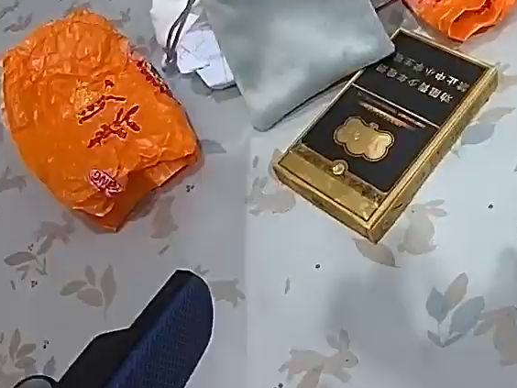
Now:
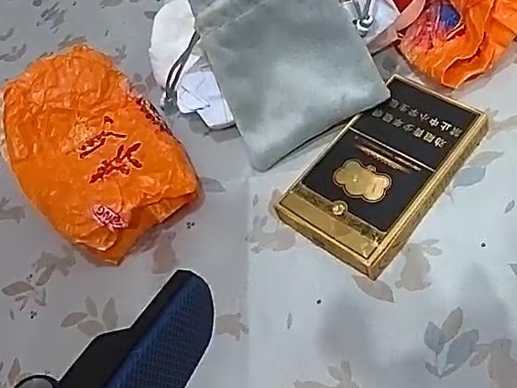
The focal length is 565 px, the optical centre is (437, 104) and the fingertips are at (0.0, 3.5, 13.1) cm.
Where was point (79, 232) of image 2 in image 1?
[76, 198]
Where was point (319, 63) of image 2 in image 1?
[320, 18]
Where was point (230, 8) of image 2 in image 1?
out of view
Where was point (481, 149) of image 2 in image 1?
[490, 104]
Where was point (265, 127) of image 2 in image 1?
[265, 86]
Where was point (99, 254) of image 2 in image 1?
[97, 220]
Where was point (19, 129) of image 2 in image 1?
[19, 97]
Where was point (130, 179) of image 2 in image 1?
[128, 143]
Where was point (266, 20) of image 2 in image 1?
out of view
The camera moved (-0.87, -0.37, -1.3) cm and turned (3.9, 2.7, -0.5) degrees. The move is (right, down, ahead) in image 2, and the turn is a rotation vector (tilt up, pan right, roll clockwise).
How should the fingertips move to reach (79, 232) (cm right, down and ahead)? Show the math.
Match in image 1: (76, 198)
Lens distortion: noticeable, but triangulation still works here
With the camera's turn undone = (76, 198) rotated by (-3.9, -2.7, 0.5) degrees = (31, 238)
Disparity in x = 31 - 79 = -48 px
Pixels from centre = 31 - 437 = -406 px
Depth = (focal length * move right - pixels from centre * move ahead) / disparity = (565 * (-0.87) - (-406) * (-1.3)) / (-48) = (-491.55 - 527.8) / (-48) = -1019.35 / (-48) = 21.2 cm
Right of the camera ~ -16.1 cm
Down from the camera ~ 5.8 cm
Offset = (right, down, depth) - fingertips = (-16.1, 5.8, 21.2) - (0.0, 3.5, 13.1) = (-16.1, 2.3, 8.1) cm
Is that point where the fingertips would close? no
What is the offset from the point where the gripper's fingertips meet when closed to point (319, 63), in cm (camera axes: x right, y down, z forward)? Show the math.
Match in image 1: (320, 18)
Lens distortion: small
With the camera's turn undone = (320, 18) rotated by (-3.9, -2.7, 0.5) degrees = (294, 55)
Disparity in x = 294 - 319 = -25 px
Pixels from centre = 294 - 437 = -143 px
Depth = (focal length * move right - pixels from centre * move ahead) / disparity = (565 * (-0.87) - (-143) * (-1.3)) / (-25) = (-491.55 - 185.9) / (-25) = -677.45 / (-25) = 27.1 cm
Right of the camera = (x - centre x) * depth / focal length = (319 - 437) * 27.1 / 565 = -5.7 cm
Down from the camera = (y - centre y) * depth / focal length = (63 - 104) * 27.1 / 565 = -2.0 cm
Offset = (right, down, depth) - fingertips = (-5.7, -2.0, 27.1) - (0.0, 3.5, 13.1) = (-5.7, -5.5, 14.0) cm
Is that point where the fingertips would close? no
